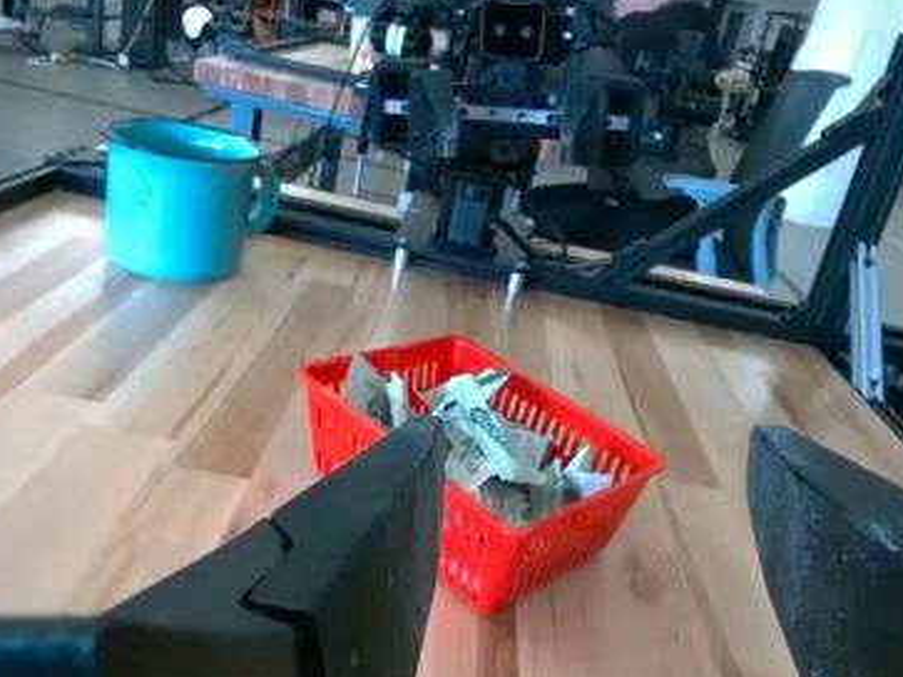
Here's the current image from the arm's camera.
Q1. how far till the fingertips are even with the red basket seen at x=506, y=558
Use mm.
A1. 178 mm.

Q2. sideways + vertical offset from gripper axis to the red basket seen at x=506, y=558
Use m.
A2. Left 0.023 m, then down 0.144 m.

